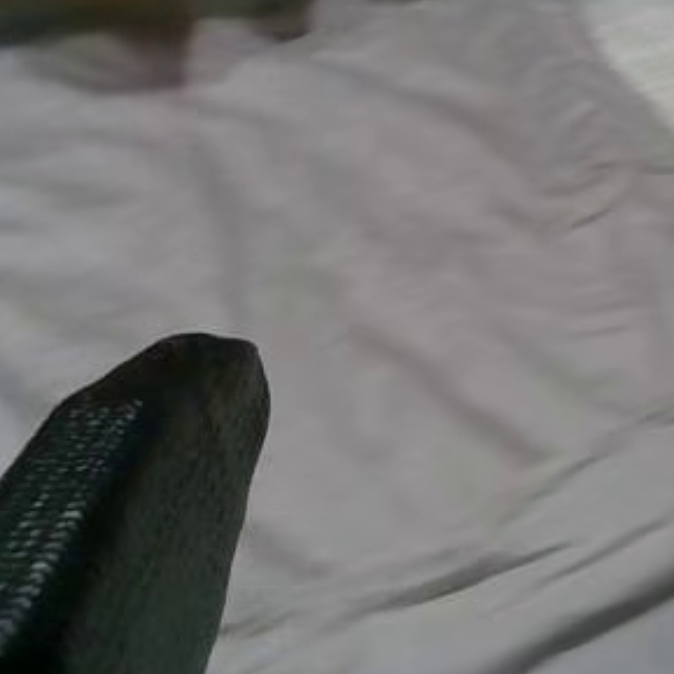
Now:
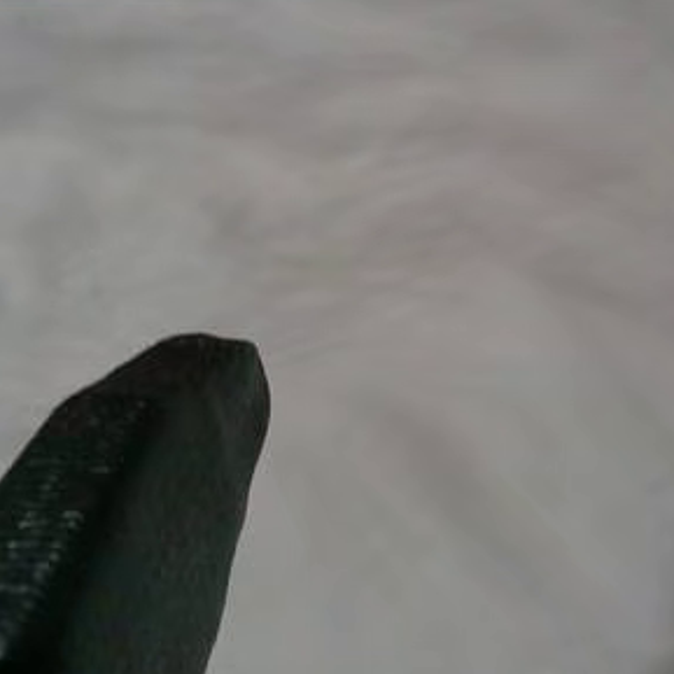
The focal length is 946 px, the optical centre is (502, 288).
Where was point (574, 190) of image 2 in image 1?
[74, 334]
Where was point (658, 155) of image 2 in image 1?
[157, 297]
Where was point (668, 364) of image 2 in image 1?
hidden
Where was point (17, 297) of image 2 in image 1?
out of view
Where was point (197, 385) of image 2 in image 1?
on the gripper
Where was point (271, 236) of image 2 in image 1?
out of view
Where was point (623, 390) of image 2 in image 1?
hidden
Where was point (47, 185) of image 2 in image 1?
out of view
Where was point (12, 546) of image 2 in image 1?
on the gripper
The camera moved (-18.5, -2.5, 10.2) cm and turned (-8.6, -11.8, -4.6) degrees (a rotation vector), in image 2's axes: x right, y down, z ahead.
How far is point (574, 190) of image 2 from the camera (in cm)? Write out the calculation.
Match in image 1: (74, 334)
Lens distortion: small
Corrected for the turn = (74, 334) rotated by (8.6, 11.8, 4.6) degrees = (293, 168)
Disparity in x = 293 - 574 = -281 px
Pixels from centre = 293 - 502 = -209 px
Depth = (focal length * move right - pixels from centre * move ahead) / disparity = (946 * (-18.5) - (-209) * 10.2) / (-281) = (-17501 - (-2131.8)) / (-281) = -15369.2 / (-281) = 54.7 cm
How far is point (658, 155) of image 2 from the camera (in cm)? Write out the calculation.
Match in image 1: (157, 297)
Lens distortion: small
Corrected for the turn = (157, 297) rotated by (8.6, 11.8, 4.6) degrees = (368, 138)
Disparity in x = 368 - 658 = -290 px
Pixels from centre = 368 - 502 = -134 px
Depth = (focal length * move right - pixels from centre * move ahead) / disparity = (946 * (-18.5) - (-134) * 10.2) / (-290) = (-17501 - (-1366.8)) / (-290) = -16134.2 / (-290) = 55.6 cm
